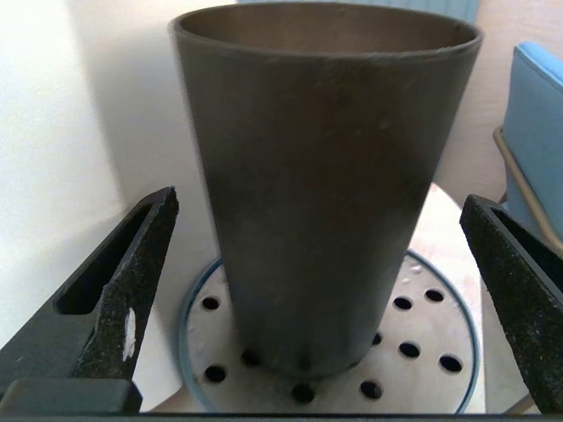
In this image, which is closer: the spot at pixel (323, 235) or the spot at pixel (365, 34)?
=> the spot at pixel (323, 235)
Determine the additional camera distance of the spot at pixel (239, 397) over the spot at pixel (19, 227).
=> 1.1 inches
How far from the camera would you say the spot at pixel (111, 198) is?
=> 4.9 inches
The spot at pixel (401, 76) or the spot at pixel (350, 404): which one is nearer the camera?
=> the spot at pixel (401, 76)
